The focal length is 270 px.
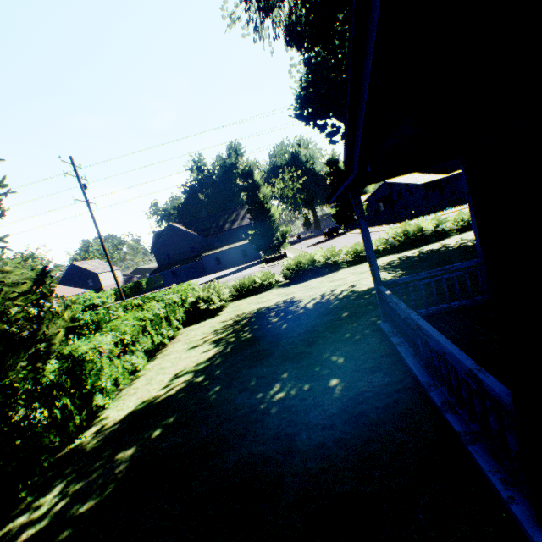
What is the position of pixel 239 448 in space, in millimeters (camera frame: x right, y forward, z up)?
(-511, 4359, -2854)

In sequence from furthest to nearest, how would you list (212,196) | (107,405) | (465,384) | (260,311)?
1. (212,196)
2. (260,311)
3. (107,405)
4. (465,384)

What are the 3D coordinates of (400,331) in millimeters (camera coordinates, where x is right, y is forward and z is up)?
(2770, 5812, -1299)

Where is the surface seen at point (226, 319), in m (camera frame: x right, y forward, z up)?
(-2.10, 12.80, -2.30)

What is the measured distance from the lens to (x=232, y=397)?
19.4 ft

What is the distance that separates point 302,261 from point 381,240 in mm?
5128

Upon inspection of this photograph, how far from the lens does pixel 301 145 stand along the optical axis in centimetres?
7994

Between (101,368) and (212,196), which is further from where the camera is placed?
(212,196)

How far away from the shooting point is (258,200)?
41.8 m

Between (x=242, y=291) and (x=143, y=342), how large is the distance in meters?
8.43

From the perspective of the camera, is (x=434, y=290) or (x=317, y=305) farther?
(x=317, y=305)

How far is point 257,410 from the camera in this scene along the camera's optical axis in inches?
205

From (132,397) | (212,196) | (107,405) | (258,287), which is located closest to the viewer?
(107,405)

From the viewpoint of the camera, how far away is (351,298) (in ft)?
33.9

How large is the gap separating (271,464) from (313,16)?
642 inches

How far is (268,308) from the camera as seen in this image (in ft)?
41.0

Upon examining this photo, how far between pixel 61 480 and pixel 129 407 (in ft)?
6.69

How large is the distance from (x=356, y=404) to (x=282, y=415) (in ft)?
4.28

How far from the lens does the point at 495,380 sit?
256 cm

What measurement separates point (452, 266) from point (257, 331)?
6.31m

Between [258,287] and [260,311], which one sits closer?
[260,311]

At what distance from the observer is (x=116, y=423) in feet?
20.7

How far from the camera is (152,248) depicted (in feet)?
177
